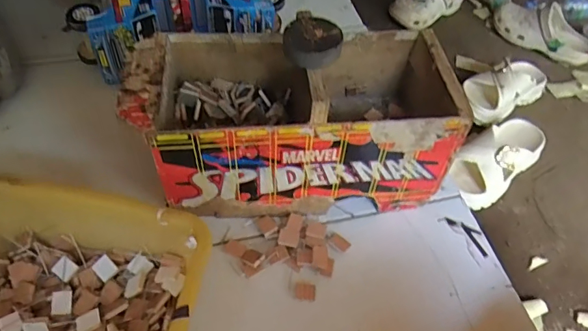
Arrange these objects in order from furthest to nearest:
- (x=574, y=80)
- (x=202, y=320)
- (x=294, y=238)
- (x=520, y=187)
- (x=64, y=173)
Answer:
1. (x=574, y=80)
2. (x=520, y=187)
3. (x=64, y=173)
4. (x=294, y=238)
5. (x=202, y=320)

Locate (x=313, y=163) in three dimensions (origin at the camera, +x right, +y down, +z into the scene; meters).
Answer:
(0.022, -0.003, 0.512)

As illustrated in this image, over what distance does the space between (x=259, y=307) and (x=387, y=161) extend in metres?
0.224

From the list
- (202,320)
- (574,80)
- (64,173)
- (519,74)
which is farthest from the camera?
(574,80)

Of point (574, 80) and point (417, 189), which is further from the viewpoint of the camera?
point (574, 80)

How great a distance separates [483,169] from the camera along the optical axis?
2.407 ft

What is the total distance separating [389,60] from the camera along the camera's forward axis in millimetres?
608

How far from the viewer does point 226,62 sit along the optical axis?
22.64 inches

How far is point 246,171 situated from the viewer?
1.663 feet

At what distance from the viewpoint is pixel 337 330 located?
0.511 meters

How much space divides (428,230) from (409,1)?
2.218 ft

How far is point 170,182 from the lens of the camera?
1.668 feet

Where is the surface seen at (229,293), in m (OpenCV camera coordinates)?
(-0.076, 0.150, 0.530)

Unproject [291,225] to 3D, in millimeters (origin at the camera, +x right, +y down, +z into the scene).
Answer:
(-4, 75, 571)

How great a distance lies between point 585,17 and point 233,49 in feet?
3.625

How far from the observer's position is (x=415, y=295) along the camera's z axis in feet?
1.776

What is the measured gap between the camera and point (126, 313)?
45.8 centimetres

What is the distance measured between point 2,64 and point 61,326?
0.385m

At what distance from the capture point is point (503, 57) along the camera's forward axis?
1.068m

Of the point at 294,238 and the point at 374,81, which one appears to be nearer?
the point at 294,238

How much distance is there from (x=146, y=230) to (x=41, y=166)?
0.886ft

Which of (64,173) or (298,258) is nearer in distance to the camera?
(298,258)

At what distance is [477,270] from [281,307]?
0.811 ft
